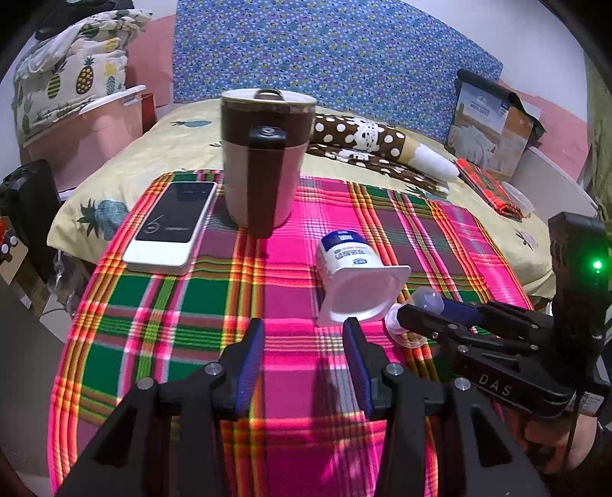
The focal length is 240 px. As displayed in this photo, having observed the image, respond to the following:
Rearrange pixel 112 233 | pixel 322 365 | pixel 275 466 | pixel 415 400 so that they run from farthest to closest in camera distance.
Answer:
pixel 112 233 → pixel 322 365 → pixel 275 466 → pixel 415 400

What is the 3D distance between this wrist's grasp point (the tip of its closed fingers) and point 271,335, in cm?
4.7

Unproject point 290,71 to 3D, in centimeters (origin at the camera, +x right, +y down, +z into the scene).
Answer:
(-6.5, -97.2, 89.7)

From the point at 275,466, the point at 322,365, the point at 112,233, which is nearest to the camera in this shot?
the point at 275,466

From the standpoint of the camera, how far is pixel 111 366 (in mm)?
119

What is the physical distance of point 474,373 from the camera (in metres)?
0.082

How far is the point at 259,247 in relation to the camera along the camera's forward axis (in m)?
0.227

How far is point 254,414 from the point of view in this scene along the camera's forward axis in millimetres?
126

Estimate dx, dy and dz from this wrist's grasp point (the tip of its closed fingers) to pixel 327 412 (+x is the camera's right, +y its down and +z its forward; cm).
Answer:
(1.7, 6.4, 0.4)

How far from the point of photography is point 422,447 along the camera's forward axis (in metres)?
0.042

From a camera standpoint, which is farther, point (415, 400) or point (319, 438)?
point (319, 438)

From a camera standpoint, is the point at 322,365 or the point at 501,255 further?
the point at 501,255

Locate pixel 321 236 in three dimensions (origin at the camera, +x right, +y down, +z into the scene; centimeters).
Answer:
(1.9, -3.0, 25.2)

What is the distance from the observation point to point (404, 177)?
1.953ft

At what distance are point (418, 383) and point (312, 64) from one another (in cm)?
131.9

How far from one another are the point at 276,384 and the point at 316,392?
0.028 metres

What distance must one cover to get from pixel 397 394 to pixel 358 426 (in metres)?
0.092

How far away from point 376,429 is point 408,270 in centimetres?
11.7

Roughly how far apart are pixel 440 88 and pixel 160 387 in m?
1.606

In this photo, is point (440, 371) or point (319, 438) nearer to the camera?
point (319, 438)

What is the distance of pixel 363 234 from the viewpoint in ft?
0.873

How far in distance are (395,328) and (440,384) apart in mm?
109

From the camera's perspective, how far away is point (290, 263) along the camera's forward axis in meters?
0.220

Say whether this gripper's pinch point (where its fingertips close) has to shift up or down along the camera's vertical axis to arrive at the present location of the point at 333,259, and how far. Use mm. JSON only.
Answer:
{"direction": "up", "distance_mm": 38}

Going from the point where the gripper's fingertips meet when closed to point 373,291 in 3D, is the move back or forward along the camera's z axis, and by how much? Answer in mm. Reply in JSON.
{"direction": "forward", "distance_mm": 35}

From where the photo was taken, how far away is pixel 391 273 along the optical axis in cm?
15.5

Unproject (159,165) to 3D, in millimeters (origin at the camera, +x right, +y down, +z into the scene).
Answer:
(-328, -226, 435)
